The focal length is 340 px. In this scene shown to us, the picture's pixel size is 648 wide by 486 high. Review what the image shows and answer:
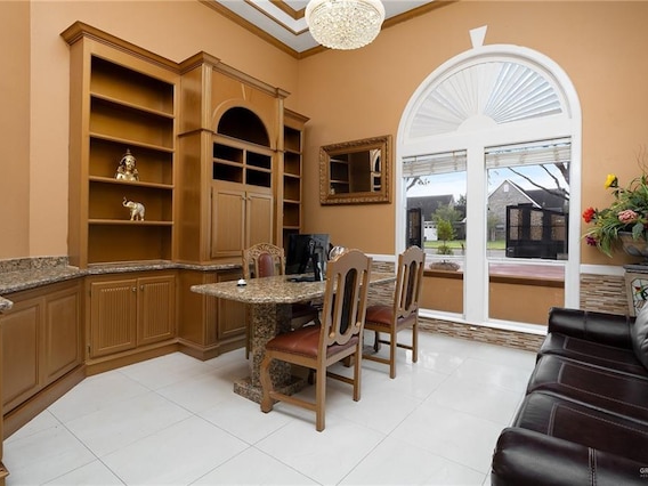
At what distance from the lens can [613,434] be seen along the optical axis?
1216 mm

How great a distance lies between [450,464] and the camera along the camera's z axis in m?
1.75

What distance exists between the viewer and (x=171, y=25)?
12.3 feet

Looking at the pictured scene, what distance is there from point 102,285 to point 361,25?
2961mm

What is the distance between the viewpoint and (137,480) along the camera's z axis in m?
1.69

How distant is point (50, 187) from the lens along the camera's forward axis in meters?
2.98

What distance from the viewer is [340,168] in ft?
15.9

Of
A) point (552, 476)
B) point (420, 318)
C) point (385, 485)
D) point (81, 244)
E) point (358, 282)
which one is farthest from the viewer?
point (420, 318)

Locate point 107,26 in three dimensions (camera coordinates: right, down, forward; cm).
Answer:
(-198, -199, 327)

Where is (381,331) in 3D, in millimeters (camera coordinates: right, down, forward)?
(495, 751, 2907)

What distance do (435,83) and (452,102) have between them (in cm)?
32

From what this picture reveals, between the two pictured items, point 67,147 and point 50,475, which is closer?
point 50,475

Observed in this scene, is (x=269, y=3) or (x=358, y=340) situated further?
(x=269, y=3)

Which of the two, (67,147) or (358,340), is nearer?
(358,340)

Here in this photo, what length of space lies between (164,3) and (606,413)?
4.85m

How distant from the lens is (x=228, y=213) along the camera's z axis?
11.9 feet

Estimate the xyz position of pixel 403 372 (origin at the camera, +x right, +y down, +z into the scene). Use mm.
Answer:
(691, 1120, 2953)

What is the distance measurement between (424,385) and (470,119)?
2885 millimetres

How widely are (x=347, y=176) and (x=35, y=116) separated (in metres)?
3.24

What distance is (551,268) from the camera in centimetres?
344

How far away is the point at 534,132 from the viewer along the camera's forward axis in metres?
3.39

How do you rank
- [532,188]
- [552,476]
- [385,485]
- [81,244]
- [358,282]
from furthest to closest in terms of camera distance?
[532,188] > [81,244] > [358,282] > [385,485] > [552,476]

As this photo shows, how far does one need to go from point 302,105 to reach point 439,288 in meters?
3.38
